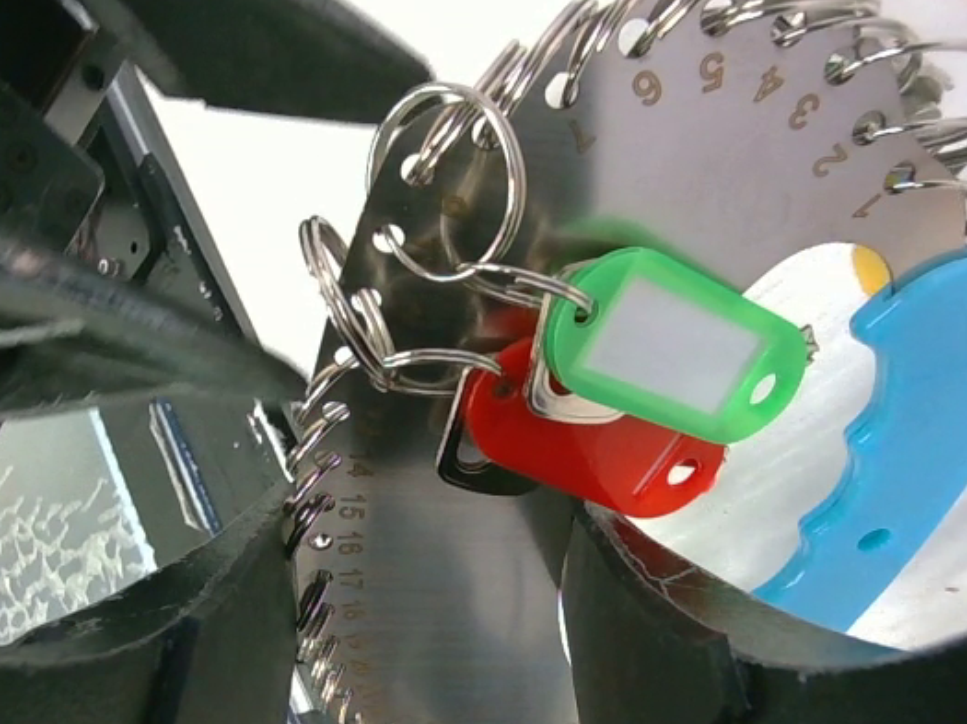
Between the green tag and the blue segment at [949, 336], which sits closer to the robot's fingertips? green tag
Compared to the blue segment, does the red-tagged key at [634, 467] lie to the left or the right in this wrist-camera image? left
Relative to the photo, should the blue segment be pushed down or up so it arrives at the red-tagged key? down
